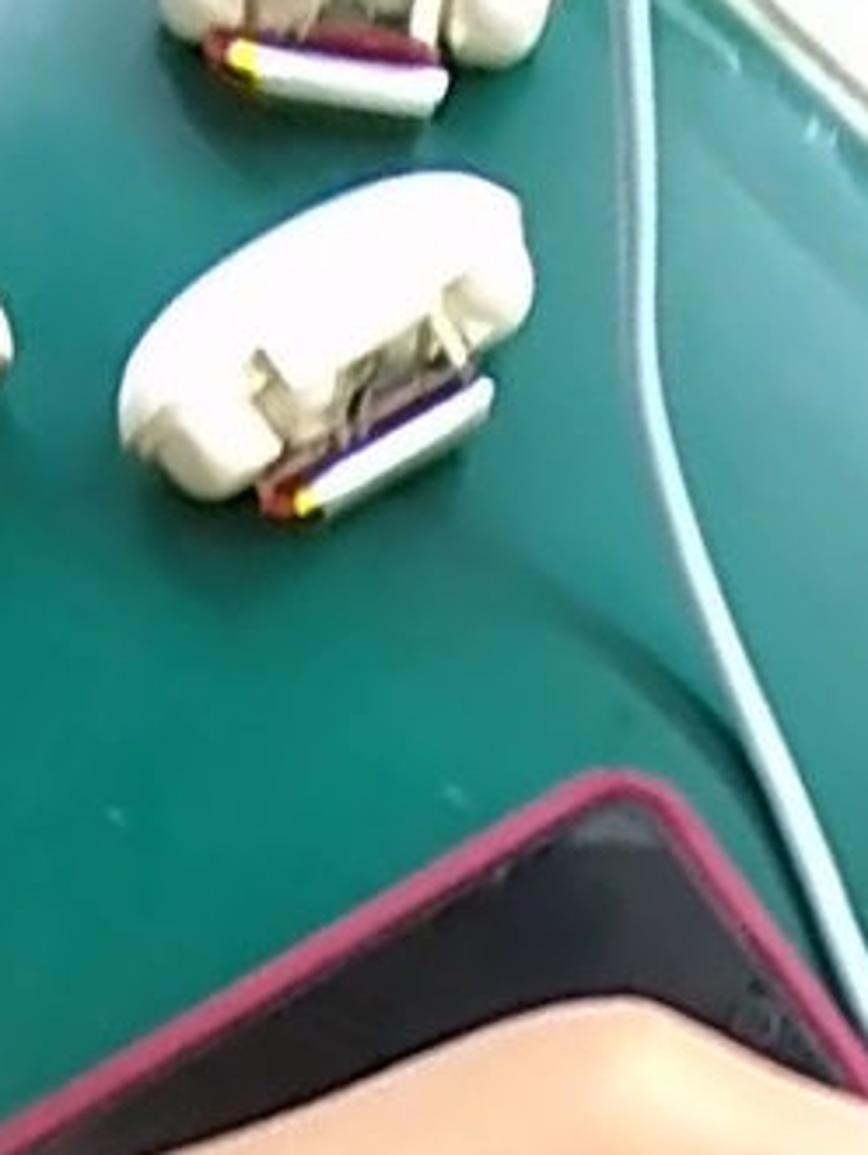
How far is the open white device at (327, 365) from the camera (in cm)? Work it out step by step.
Endpoints: (122, 446), (521, 205)
Physical size ≈ 6.9 cm
Apparent size = sqrt((521 - 122)^2 + (446 - 205)^2) = 466 px
Focal length ≈ 2210 px
Distance from the camera = focal length * physical size / apparent size = 2210 * 6.9 / 466 = 32.7 cm
